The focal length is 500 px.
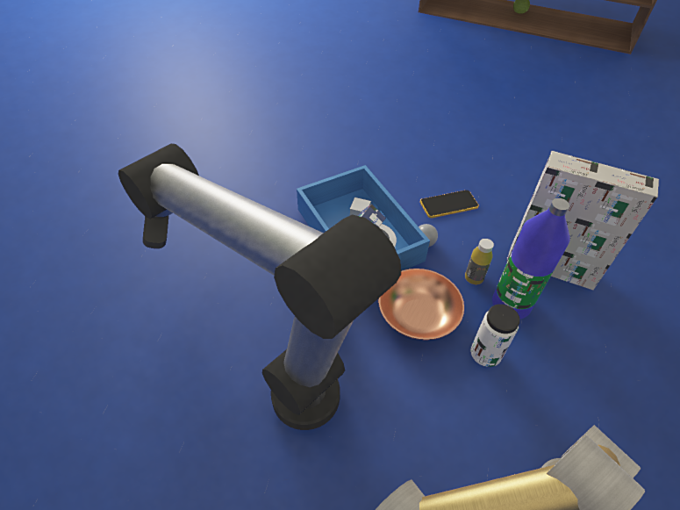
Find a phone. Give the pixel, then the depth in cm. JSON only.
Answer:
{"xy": [448, 204], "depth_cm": 132.0}

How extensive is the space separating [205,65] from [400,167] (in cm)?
84.8

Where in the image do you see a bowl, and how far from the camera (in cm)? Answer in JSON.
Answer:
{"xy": [422, 305], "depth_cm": 111.6}

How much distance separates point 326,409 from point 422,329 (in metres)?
0.282

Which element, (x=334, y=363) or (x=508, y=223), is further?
(x=508, y=223)

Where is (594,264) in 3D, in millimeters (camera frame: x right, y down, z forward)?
(562, 21, 1100)

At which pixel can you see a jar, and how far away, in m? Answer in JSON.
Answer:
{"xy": [495, 334], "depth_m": 0.931}

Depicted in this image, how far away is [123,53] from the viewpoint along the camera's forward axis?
1.816 metres

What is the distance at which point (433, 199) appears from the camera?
1330mm

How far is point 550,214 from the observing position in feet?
2.953

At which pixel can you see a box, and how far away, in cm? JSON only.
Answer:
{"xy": [591, 212], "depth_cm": 101.0}

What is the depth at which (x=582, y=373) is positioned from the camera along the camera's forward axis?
1.018 metres

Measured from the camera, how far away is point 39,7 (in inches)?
80.38

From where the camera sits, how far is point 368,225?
56.6cm

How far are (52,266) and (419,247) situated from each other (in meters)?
0.870

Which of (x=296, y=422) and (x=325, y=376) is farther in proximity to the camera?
(x=296, y=422)

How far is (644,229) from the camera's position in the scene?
128.1 cm

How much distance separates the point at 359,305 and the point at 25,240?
1059mm

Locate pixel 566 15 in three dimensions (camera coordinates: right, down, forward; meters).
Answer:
(0.924, -0.978, 2.037)

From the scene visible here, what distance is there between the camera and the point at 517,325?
921 mm

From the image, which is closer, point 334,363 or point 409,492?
point 409,492
